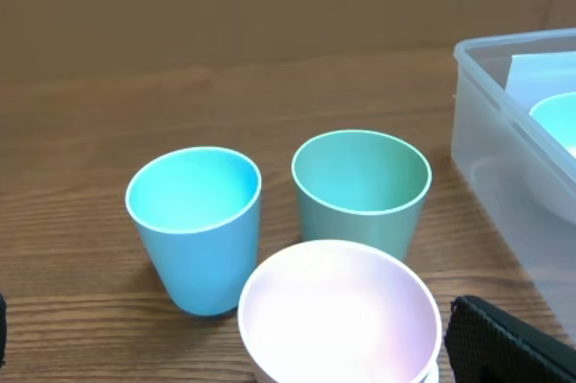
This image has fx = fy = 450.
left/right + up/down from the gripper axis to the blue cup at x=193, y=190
Left: 2 cm and down: 8 cm.
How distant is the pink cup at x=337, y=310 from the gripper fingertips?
Approximately 14 cm.
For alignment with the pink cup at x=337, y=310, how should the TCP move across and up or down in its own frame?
Right: 5 cm and down: 9 cm.
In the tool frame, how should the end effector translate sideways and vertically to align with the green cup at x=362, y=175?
Right: 9 cm and down: 7 cm.
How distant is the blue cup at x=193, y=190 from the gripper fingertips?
Approximately 20 cm.
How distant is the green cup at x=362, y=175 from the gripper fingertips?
Approximately 22 cm.
